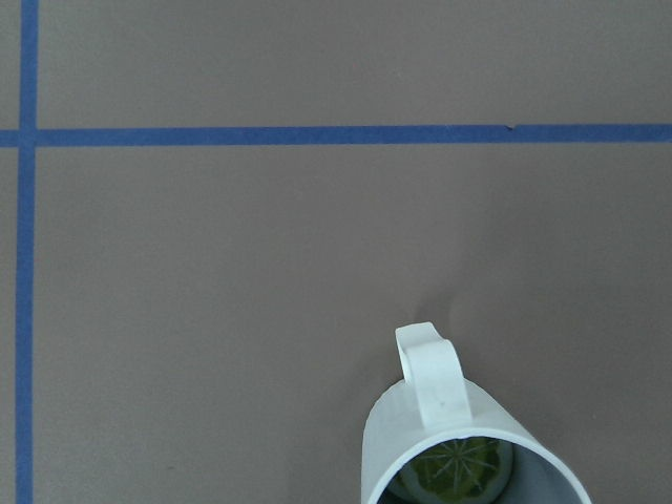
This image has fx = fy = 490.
How far are the surface at (611, 231) and the surface at (542, 224) from each other, in millimeters? Just the number.
36
How far is the surface at (113, 97) from where the picture was taken, in millimeters? Just the number.
273
How far away from the viewer does the surface at (611, 231) sit, in millimeters? Just the number.
259
Say the depth of the surface at (14, 256). Give it in millimeters. Just the number.
274
Please report the distance between the lens and the surface at (542, 224). Give it in millimeters. Just the number.
261
How far apart, point to point, are the surface at (113, 97) and the surface at (14, 256), in millimeters? Just the number.
106
depth of the surface at (385, 235)
Give it in millimeters. Just the number.
265
how far the surface at (652, 145) from the surface at (159, 197)
Give it in millimeters. Just the number.
268
